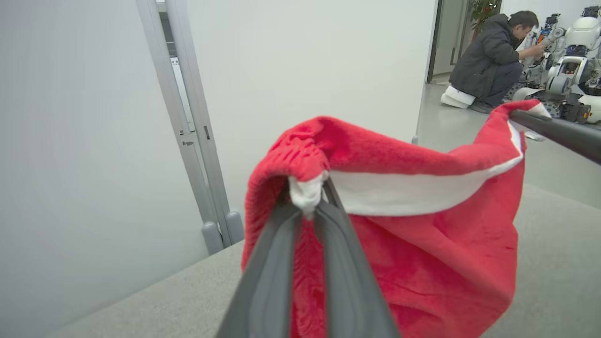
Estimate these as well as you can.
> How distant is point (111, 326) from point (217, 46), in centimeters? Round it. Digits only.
52
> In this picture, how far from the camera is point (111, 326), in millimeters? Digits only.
254
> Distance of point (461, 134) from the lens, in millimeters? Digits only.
1847
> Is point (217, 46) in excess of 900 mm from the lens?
no
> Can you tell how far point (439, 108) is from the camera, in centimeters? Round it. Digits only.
253
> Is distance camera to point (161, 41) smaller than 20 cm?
no
